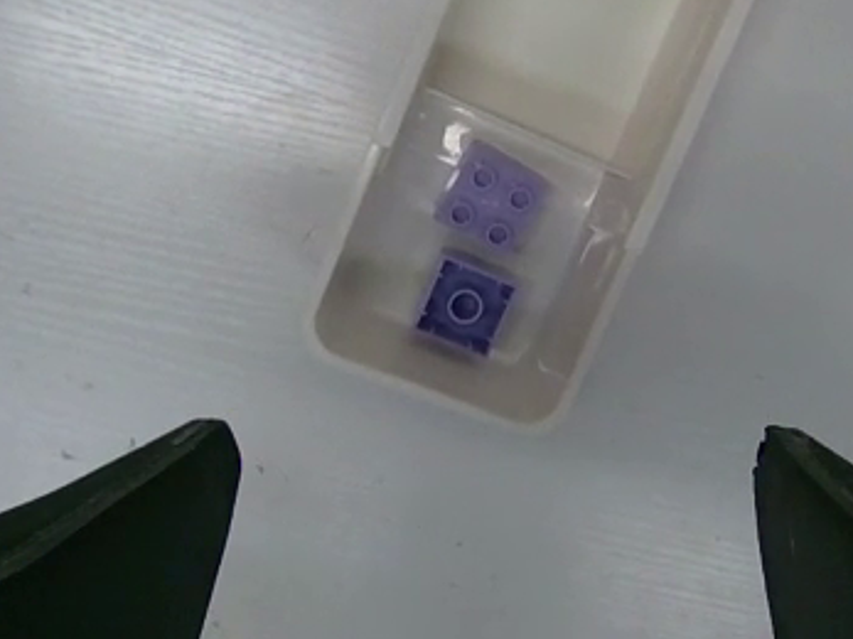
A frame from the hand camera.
gripper to the narrow tray at (569, 60): go left or go right?
(1) right (2) left
=> 1
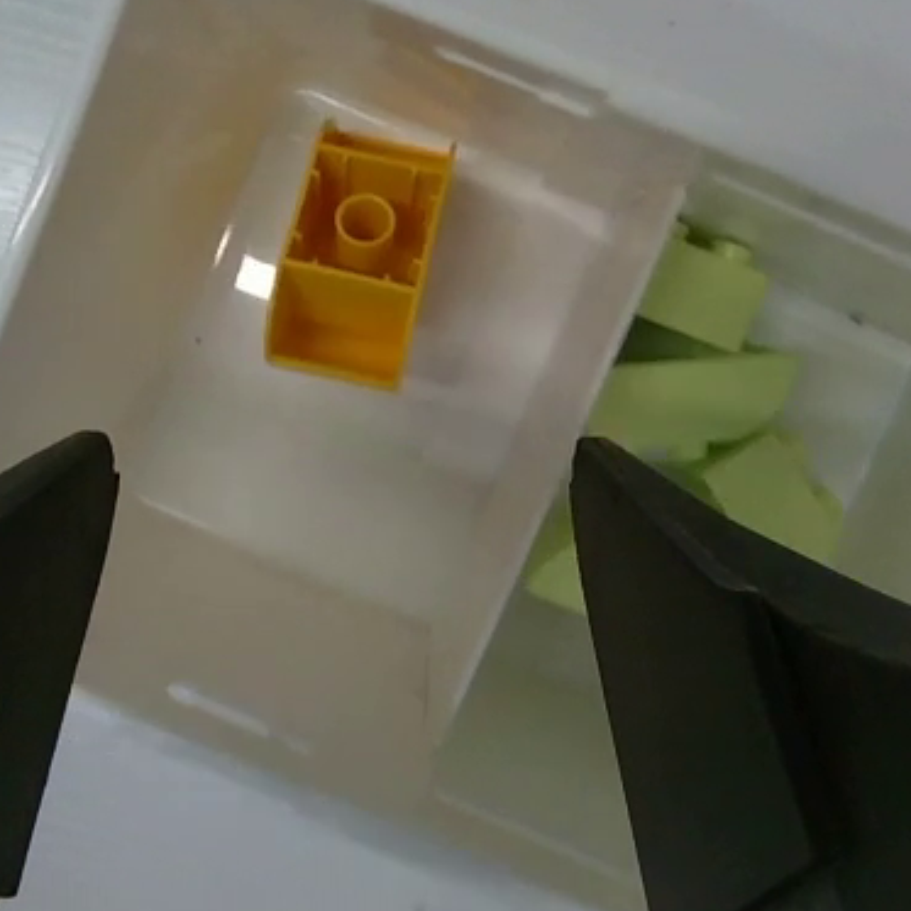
gripper to the white tray at (162, 467): go left or go right?
(1) right (2) left
=> 2
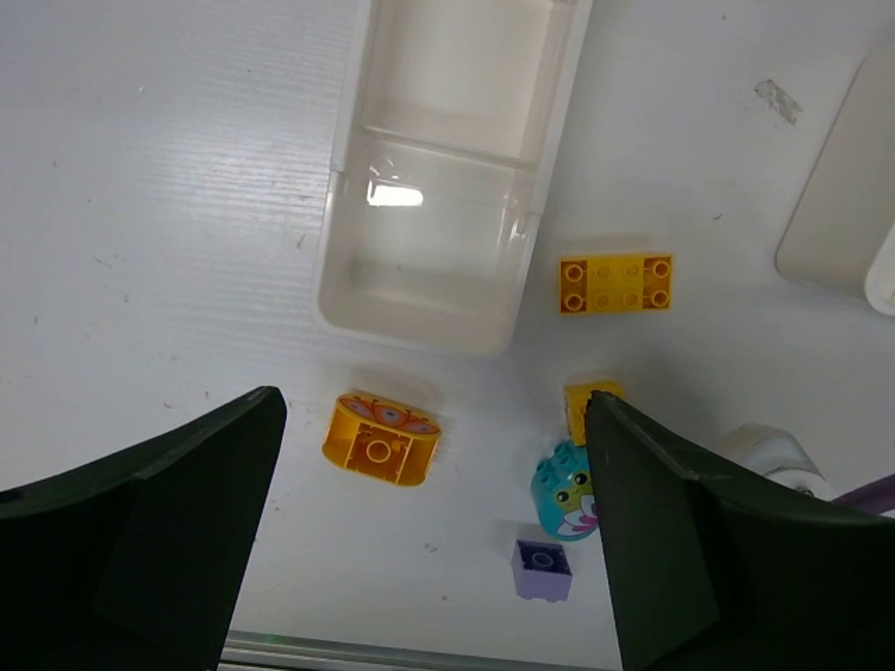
gripper to the two-compartment tray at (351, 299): go left or go right?
(1) right (2) left
=> 2
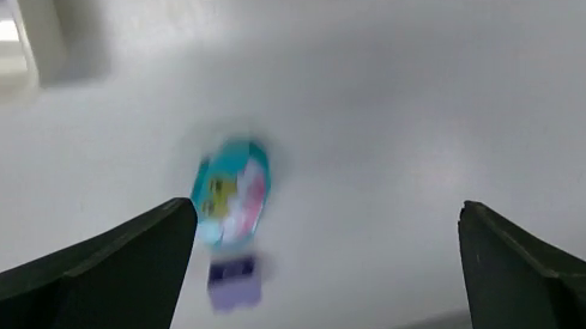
gripper to the small purple brick at (234, 280): go left or go right?
(1) left (2) right
=> 1
